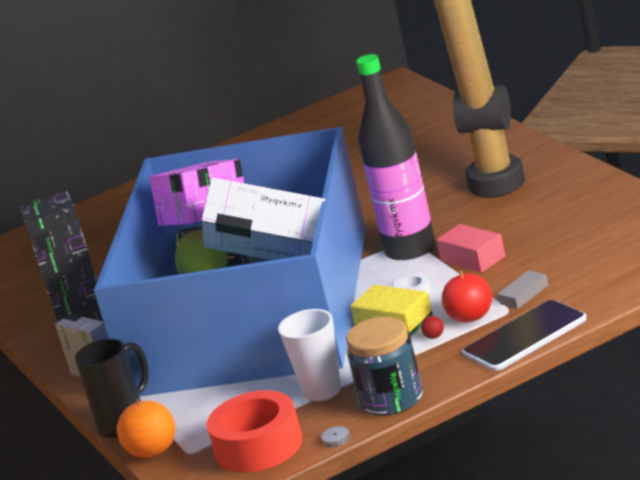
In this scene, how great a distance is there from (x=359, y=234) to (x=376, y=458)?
3.080 feet

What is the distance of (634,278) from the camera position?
9.241 ft

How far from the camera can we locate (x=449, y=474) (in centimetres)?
383.4

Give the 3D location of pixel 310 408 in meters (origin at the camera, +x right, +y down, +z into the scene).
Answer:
(-0.012, 0.218, 2.702)

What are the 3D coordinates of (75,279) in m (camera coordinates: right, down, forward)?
(-0.345, 0.056, 2.954)

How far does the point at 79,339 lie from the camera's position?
2.864 meters

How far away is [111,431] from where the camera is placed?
2741 mm

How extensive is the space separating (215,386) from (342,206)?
33.4 centimetres

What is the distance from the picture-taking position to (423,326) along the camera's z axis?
2774 mm

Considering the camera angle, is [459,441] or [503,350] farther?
[459,441]

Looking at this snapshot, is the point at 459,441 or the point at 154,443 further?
the point at 459,441

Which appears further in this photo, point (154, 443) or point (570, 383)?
point (570, 383)

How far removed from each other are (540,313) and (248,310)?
387 mm

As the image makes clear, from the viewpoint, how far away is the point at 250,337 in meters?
2.763

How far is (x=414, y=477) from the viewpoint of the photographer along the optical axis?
3.851 m

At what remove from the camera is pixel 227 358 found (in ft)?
9.125

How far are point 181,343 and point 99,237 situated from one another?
57.3 centimetres

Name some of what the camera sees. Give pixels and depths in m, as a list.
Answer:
- sponge (393, 305): 2.814 m
- box (259, 220): 2.825 m
